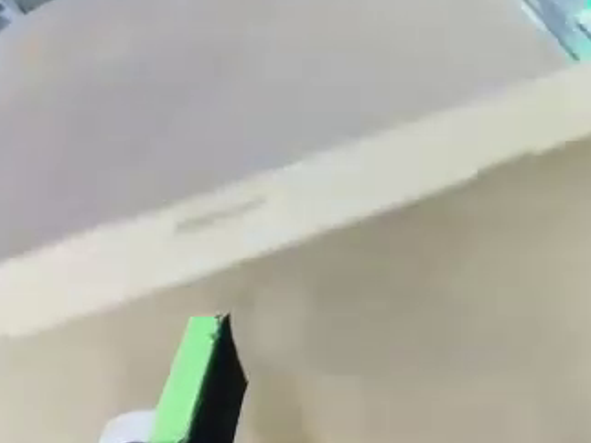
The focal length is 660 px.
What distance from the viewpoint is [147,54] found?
24.79 inches

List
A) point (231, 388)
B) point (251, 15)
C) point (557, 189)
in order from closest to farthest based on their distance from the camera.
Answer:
point (231, 388)
point (557, 189)
point (251, 15)

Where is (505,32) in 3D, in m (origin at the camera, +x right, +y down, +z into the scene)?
(0.157, -0.142, 0.466)

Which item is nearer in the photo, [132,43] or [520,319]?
[520,319]

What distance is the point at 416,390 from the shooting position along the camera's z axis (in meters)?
0.187

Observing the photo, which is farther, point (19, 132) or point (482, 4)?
point (19, 132)

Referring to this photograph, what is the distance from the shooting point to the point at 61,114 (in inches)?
24.27

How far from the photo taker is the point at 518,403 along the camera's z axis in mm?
186

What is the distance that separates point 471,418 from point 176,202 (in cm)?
32.7

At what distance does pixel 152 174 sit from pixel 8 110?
0.883ft

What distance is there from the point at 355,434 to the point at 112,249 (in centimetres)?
9.4

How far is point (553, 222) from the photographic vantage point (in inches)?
6.97

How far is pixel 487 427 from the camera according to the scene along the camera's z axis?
0.615 feet

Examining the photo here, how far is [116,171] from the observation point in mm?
526

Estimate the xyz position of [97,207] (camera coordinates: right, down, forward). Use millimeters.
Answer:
(-154, -8, 504)

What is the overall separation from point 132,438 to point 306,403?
0.091 meters

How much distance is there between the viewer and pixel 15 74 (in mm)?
721

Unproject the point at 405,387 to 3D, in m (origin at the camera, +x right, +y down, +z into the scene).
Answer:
(0.031, 0.048, 0.187)

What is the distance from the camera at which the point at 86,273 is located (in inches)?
8.05

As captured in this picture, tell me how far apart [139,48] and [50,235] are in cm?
23.4

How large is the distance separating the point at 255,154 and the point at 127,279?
0.949 ft

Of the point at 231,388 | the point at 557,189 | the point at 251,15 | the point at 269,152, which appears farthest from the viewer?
the point at 251,15

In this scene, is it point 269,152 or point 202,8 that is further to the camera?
point 202,8
